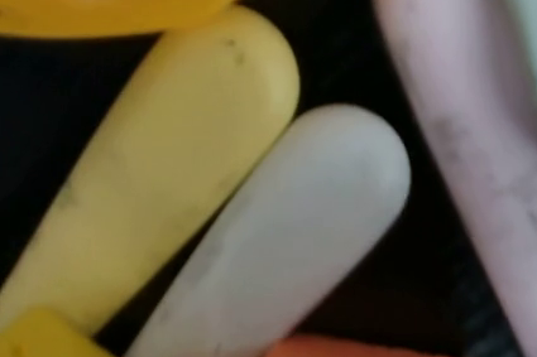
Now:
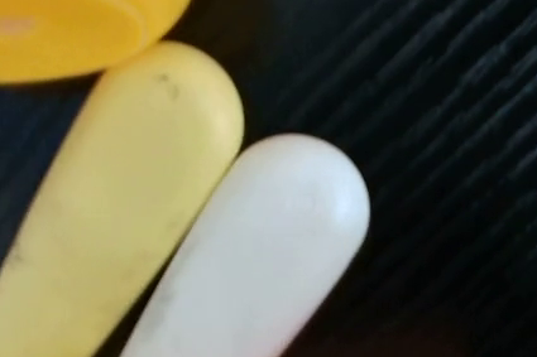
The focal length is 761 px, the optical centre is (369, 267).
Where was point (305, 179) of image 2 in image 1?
[355, 149]
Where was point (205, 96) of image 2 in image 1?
[268, 61]
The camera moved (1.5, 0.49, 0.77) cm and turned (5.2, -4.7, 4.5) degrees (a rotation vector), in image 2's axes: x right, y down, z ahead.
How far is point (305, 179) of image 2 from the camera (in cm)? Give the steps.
Match in image 1: (355, 149)
Lens distortion: small
With the camera's turn undone = (355, 149) rotated by (-5.2, 4.7, -4.5) degrees = (411, 218)
Disparity in x = 411 − 305 = 106 px
Pixels from centre = 411 − 369 = 42 px
Depth = (focal length × move right − pixels from centre × move ahead) ÷ disparity = (761 × 1.5 − 42 × 0.77) ÷ 106 = (1141.5 − 32.34) ÷ 106 = 1109.16 ÷ 106 = 10.5 cm
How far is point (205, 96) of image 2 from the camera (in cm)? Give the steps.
Match in image 1: (268, 61)
Lens distortion: small
With the camera's turn undone = (268, 61) rotated by (-5.2, 4.7, -4.5) degrees = (320, 141)
Disparity in x = 320 − 205 = 115 px
Pixels from centre = 320 − 369 = -49 px
Depth = (focal length × move right − pixels from centre × move ahead) ÷ disparity = (761 × 1.5 − (-49) × 0.77) ÷ 115 = (1141.5 − (-37.73)) ÷ 115 = 1179.23 ÷ 115 = 10.3 cm
